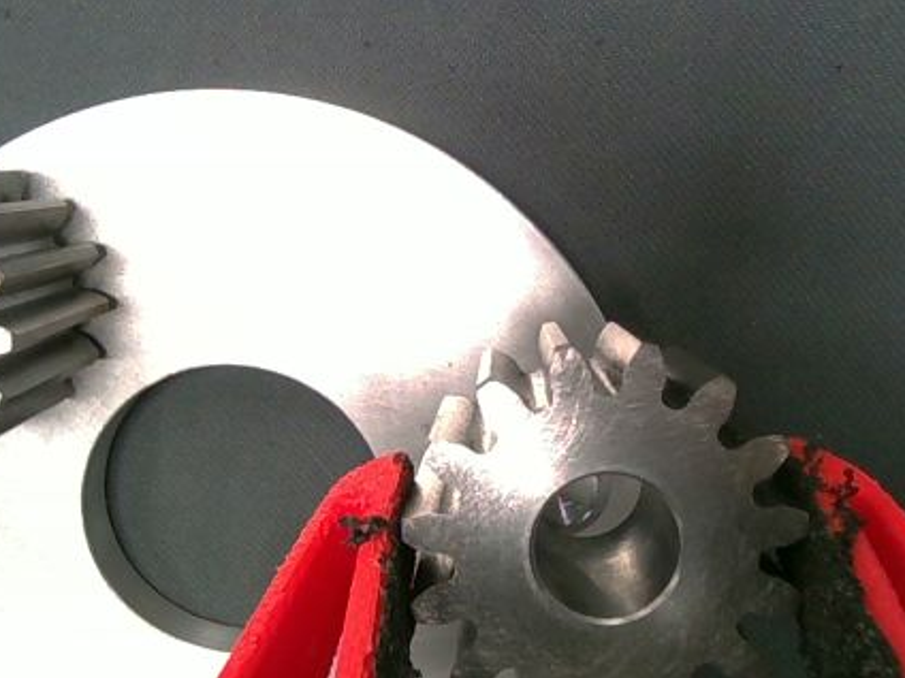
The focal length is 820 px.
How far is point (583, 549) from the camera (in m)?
0.092
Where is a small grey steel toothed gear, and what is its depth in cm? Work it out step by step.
Pixel: (632, 578)
Edge pixels: (426, 459), (750, 613)
Apparent span = sqrt((750 - 426)^2 + (613 - 459)^2) = 359 px
True span: about 3.6 cm
Distance = focal length * true span / apparent span = 820 * 3.6 / 359 = 8.2 cm
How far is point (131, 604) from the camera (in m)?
0.137
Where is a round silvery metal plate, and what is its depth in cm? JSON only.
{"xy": [287, 237], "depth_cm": 12.9}
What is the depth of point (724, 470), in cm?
8.1
